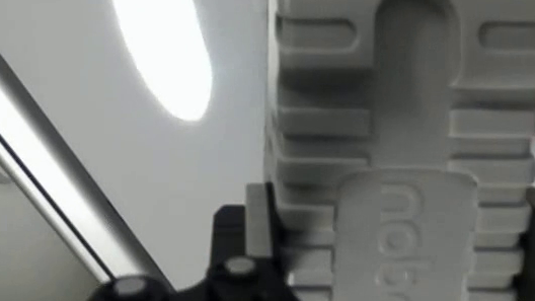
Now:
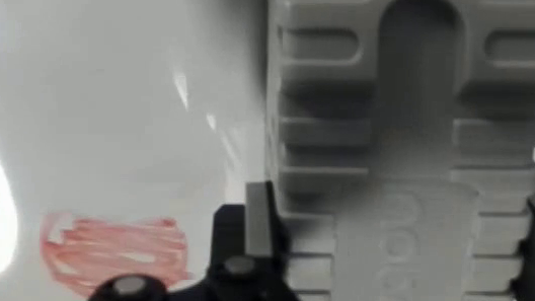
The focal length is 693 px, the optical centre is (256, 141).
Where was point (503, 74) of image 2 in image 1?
moved
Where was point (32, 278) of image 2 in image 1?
hidden
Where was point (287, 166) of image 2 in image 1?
moved
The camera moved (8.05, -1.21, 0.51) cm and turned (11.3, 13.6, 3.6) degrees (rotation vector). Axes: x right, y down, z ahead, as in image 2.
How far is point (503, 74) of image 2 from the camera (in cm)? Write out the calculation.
In image 1: it moved, so can't triangulate
Depth ≈ 13.8 cm
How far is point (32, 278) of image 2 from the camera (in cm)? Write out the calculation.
In image 1: hidden, so can't triangulate
Depth ≈ 20.3 cm
